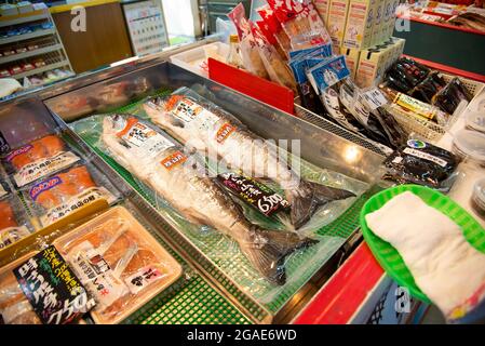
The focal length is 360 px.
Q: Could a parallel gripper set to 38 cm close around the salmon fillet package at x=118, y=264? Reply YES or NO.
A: YES
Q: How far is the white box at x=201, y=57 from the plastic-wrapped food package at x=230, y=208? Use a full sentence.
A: The distance from the white box at x=201, y=57 to the plastic-wrapped food package at x=230, y=208 is 91.0 cm.
